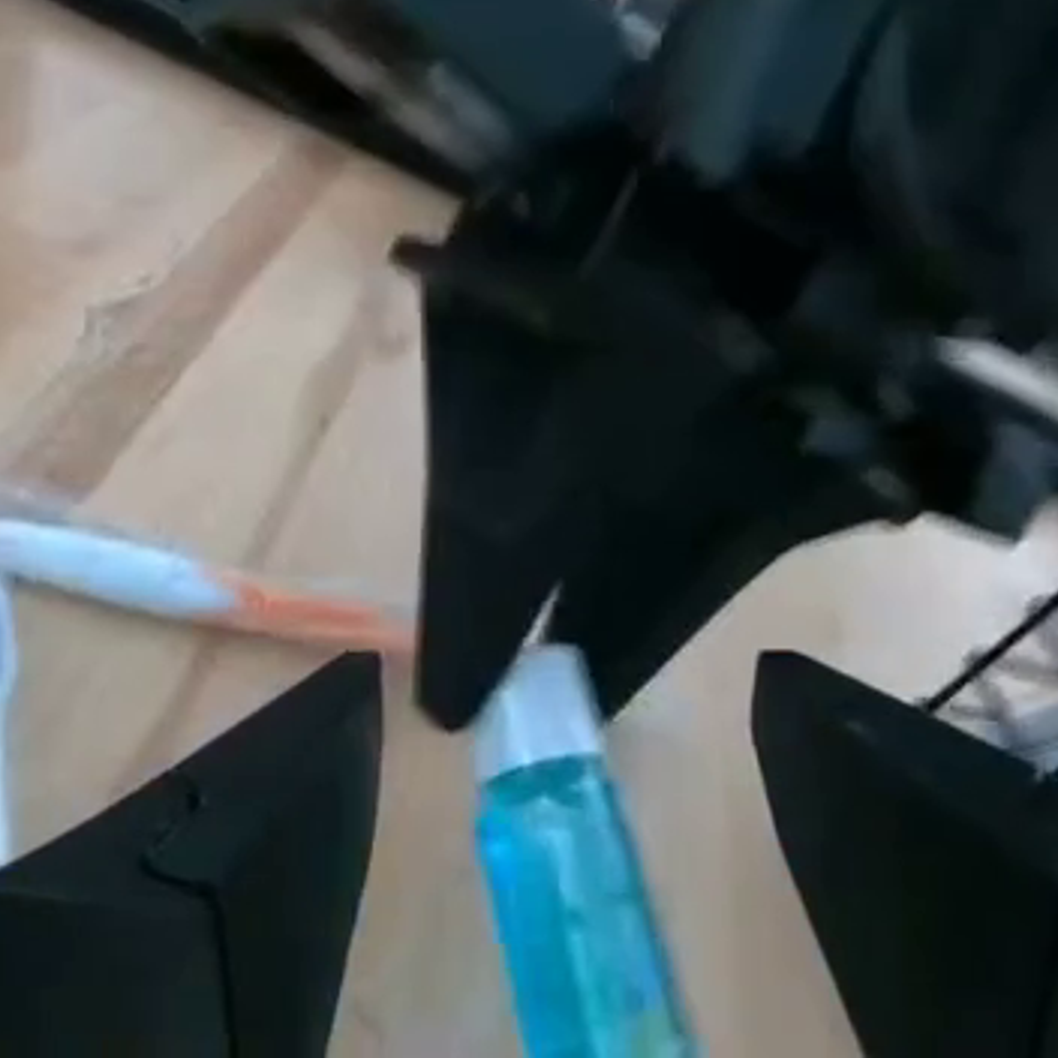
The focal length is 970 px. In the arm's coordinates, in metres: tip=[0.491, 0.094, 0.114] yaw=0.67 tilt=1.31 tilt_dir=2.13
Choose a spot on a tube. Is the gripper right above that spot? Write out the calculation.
Tube: pixel (566, 879)
Going straight down, the gripper lands: below the image
Gap right in the image ≈ 0.021 m
Gap up in the image ≈ 0.007 m
Image right, in the arm's axes = (cos(yaw), sin(yaw)) = (cos(0.67), sin(0.67)) = (0.784, 0.621)
Image up, in the arm's axes = (-sin(yaw), cos(yaw)) = (-0.621, 0.784)
Move = gap right * image right + gap up * image up = 0.021 * (0.784, 0.621) + 0.007 * (-0.621, 0.784) = (0.012, 0.019) m
Target = tip + move = (0.491, 0.094) + (0.012, 0.019) = (0.503, 0.113) m
Length of the move = sqrt(0.012^2 + 0.019^2) = 0.022 m
Lined up (within 0.02 m)? 0.022 >= 0.02, so no
